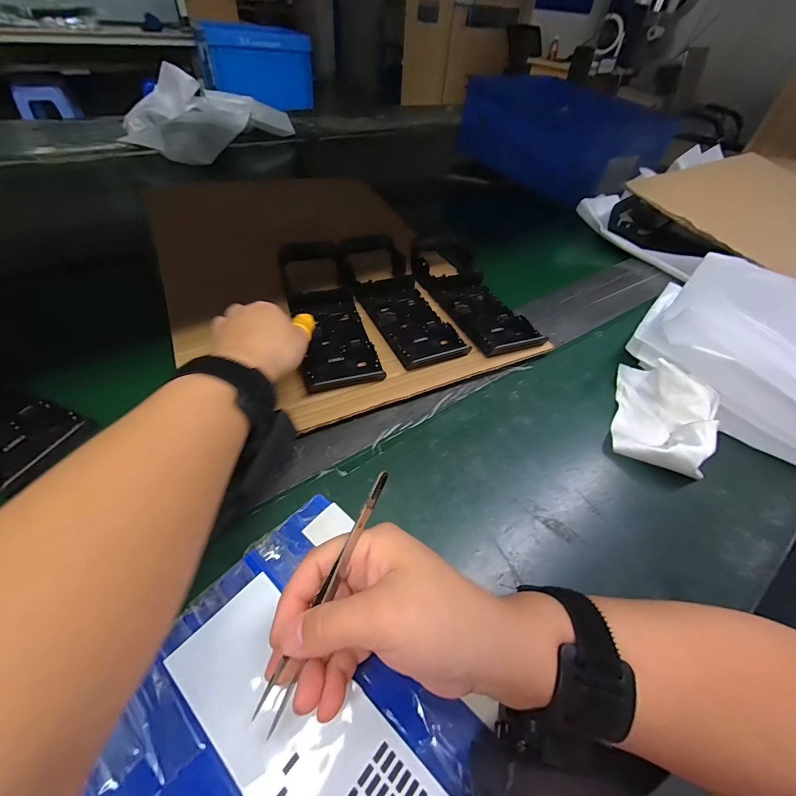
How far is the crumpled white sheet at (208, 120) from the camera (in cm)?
80.8
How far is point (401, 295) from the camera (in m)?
0.412
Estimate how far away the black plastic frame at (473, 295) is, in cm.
45.9
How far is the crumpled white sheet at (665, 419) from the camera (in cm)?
35.4
